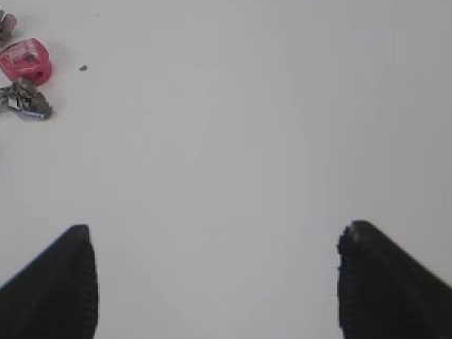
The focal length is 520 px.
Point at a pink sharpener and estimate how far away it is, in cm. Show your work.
Pixel: (23, 58)
Endpoints: (6, 74), (48, 53)
Size in pixels = √((48 − 6)² + (74 − 53)²) = 47 px
True size ≈ 3.8 cm
Distance = focal length × true size / size in pixels = 520 × 3.8 / 47 = 42.0 cm
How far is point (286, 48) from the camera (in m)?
0.481
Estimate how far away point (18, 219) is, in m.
0.360
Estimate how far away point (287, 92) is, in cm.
44.8
